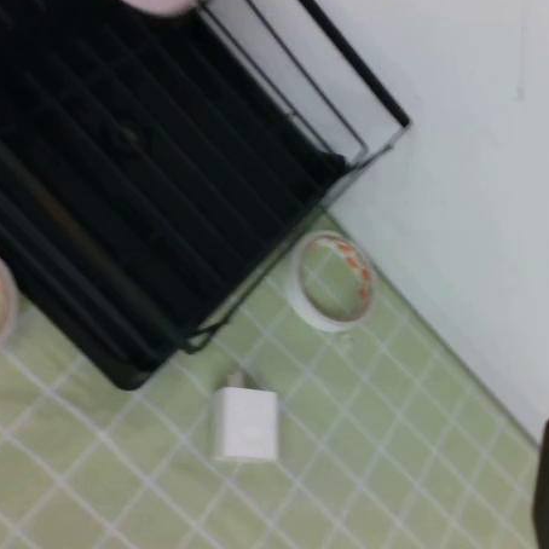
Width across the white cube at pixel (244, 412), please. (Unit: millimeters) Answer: about 47 mm
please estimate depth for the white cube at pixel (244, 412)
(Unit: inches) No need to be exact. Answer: about 21 in
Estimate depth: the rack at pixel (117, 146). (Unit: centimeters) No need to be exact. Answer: about 56 cm
